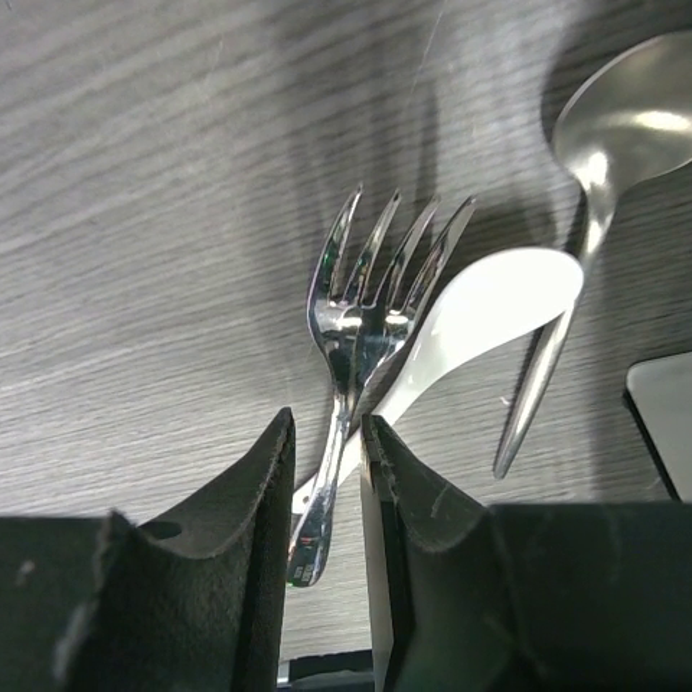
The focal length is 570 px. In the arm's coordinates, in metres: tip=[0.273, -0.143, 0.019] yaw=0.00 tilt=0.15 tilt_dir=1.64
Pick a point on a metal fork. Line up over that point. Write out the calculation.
Metal fork: pixel (358, 332)
Spot straight below the gripper: (331, 414)
Error right in the picture ≈ 0.006 m
Error up in the picture ≈ 0.029 m
Picture right, in the arm's axes = (cos(yaw), sin(yaw)) = (cos(0.00), sin(0.00)) = (1.000, 0.000)
Picture up, in the arm's axes = (-sin(yaw), cos(yaw)) = (0.000, 1.000)
Move = error right * picture right + error up * picture up = 0.006 * (1.000, 0.000) + 0.029 * (0.000, 1.000) = (0.006, 0.029) m
Target = tip + move = (0.273, -0.143) + (0.006, 0.029) = (0.279, -0.114) m
Distance to move = sqrt(0.006^2 + 0.029^2) = 0.030 m
Lined up to begin with (within 0.02 m)? 0.030 >= 0.02, so no
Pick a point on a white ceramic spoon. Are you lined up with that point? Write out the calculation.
White ceramic spoon: pixel (505, 296)
Spot straight below the gripper: (331, 414)
Error right in the picture ≈ 0.036 m
Error up in the picture ≈ 0.043 m
Picture right, in the arm's axes = (cos(yaw), sin(yaw)) = (cos(0.00), sin(0.00)) = (1.000, 0.000)
Picture up, in the arm's axes = (-sin(yaw), cos(yaw)) = (0.000, 1.000)
Move = error right * picture right + error up * picture up = 0.036 * (1.000, 0.000) + 0.043 * (0.000, 1.000) = (0.036, 0.043) m
Target = tip + move = (0.273, -0.143) + (0.036, 0.043) = (0.309, -0.100) m
Distance to move = sqrt(0.036^2 + 0.043^2) = 0.056 m
Lined up (within 0.02 m)? 0.056 >= 0.02, so no
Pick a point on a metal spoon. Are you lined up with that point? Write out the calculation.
Metal spoon: pixel (658, 107)
Spot straight below the gripper: (331, 414)
Error right in the picture ≈ 0.053 m
Error up in the picture ≈ 0.082 m
Picture right, in the arm's axes = (cos(yaw), sin(yaw)) = (cos(0.00), sin(0.00)) = (1.000, 0.000)
Picture up, in the arm's axes = (-sin(yaw), cos(yaw)) = (0.000, 1.000)
Move = error right * picture right + error up * picture up = 0.053 * (1.000, 0.000) + 0.082 * (0.000, 1.000) = (0.053, 0.082) m
Target = tip + move = (0.273, -0.143) + (0.053, 0.082) = (0.326, -0.061) m
Distance to move = sqrt(0.053^2 + 0.082^2) = 0.098 m
Lined up (within 0.02 m)? 0.098 >= 0.02, so no
